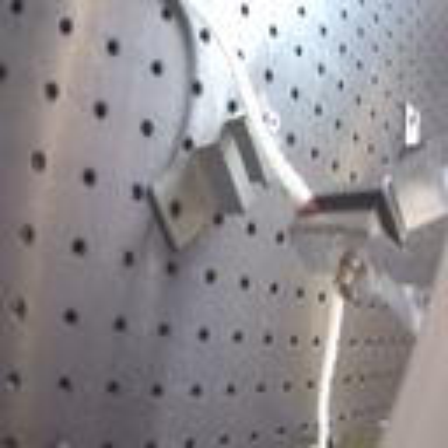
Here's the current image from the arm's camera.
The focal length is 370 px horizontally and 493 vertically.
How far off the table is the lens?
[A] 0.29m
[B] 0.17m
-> [B] 0.17m
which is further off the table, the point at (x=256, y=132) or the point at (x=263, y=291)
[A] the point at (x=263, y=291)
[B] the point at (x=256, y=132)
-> [B] the point at (x=256, y=132)
